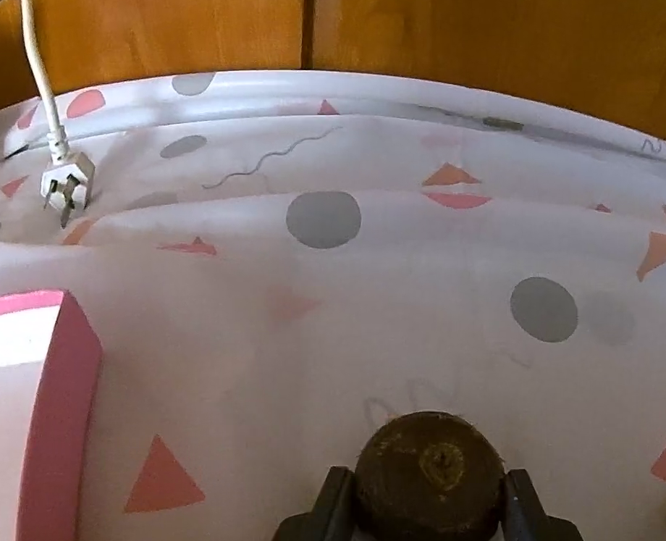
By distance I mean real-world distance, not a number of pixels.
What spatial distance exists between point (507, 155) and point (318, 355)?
181 millimetres

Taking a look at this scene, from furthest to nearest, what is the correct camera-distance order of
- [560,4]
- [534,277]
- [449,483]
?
[560,4], [534,277], [449,483]

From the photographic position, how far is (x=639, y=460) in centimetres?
11.8

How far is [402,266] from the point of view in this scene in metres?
0.18

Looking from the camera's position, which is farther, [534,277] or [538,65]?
[538,65]

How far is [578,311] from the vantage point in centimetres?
16.8

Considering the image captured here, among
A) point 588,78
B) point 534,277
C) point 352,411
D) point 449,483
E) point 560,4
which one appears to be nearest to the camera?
point 449,483

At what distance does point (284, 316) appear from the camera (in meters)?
0.16

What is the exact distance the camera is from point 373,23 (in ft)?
0.91

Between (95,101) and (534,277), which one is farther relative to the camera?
(95,101)

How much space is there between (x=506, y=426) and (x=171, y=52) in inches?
13.01

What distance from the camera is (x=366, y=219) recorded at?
182 mm

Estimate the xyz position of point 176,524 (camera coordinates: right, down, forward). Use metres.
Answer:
(-0.048, 0.068, 0.106)

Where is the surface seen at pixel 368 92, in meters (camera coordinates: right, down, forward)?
(0.019, -0.123, 0.288)

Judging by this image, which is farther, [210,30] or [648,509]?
[210,30]

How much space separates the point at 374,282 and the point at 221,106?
186 millimetres

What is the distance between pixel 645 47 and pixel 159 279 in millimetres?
346

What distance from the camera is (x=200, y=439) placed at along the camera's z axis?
0.415 feet

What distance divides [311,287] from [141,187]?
131mm

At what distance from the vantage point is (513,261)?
0.594 ft

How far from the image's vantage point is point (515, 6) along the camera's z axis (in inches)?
9.88

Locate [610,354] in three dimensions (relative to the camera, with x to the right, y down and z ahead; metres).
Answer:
(0.112, 0.031, 0.153)

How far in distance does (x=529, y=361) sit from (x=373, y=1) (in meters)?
0.25
